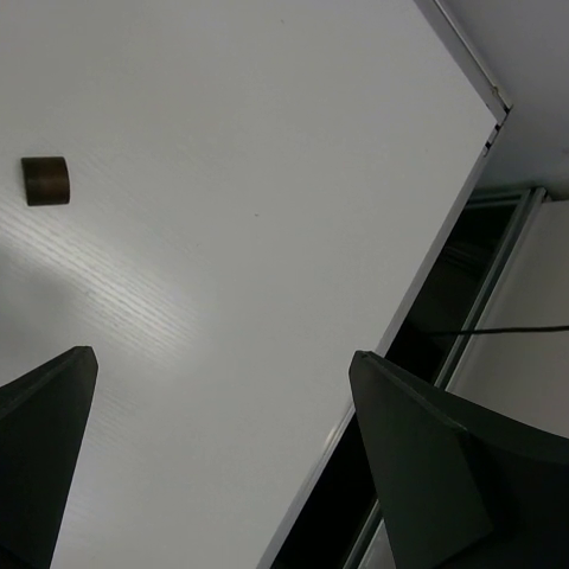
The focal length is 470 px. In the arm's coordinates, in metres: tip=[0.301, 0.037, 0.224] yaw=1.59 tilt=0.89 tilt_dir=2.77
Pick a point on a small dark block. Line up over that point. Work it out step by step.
Small dark block: pixel (45, 180)
Spot straight below the gripper: (87, 303)
Offset right in the image ≈ -0.031 m
Offset up in the image ≈ 0.091 m
Image right, in the arm's axes = (cos(yaw), sin(yaw)) = (cos(1.59), sin(1.59)) = (-0.019, 1.000)
Image up, in the arm's axes = (-sin(yaw), cos(yaw)) = (-1.000, -0.019)
Move = offset right × image right + offset up × image up = -0.031 × (-0.019, 1.000) + 0.091 × (-1.000, -0.019) = (-0.090, -0.033) m
Goal = tip + move = (0.301, 0.037) + (-0.090, -0.033) = (0.211, 0.004) m
Length of the move = √((-0.090)² + (-0.033)²) = 0.096 m
Already lined up (within 0.02 m)? 0.096 ≥ 0.02, so no
